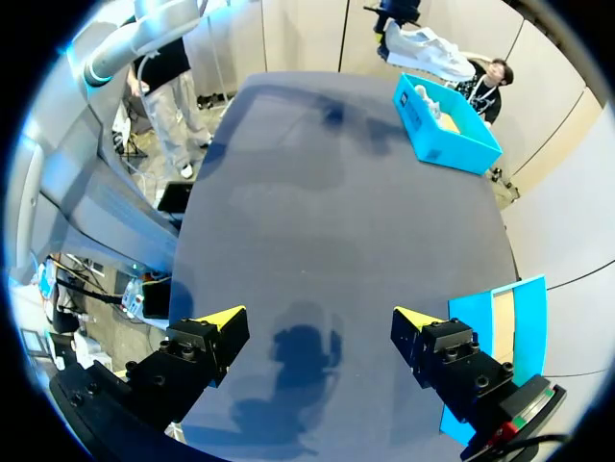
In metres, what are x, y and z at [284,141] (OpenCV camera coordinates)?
(-0.102, -0.274, 0.530)

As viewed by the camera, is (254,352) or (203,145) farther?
(203,145)

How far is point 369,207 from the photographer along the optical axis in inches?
18.28

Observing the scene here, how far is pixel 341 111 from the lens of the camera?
23.65 inches

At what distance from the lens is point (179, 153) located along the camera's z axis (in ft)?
3.79

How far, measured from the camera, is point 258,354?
13.24 inches

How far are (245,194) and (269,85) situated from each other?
58.0 cm

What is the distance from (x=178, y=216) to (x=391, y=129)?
1084 millimetres

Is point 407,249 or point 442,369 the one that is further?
point 407,249

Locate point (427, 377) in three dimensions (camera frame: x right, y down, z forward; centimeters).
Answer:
(4.7, 6.2, 6.4)

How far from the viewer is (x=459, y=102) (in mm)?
569

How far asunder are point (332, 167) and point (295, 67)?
1.69 meters

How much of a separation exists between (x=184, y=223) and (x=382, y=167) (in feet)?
1.78

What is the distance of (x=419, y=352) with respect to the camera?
76 mm

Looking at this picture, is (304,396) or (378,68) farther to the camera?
(378,68)

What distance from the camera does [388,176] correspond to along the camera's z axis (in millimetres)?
503

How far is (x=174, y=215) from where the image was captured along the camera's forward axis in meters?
0.89

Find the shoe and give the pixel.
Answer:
(428, 43)
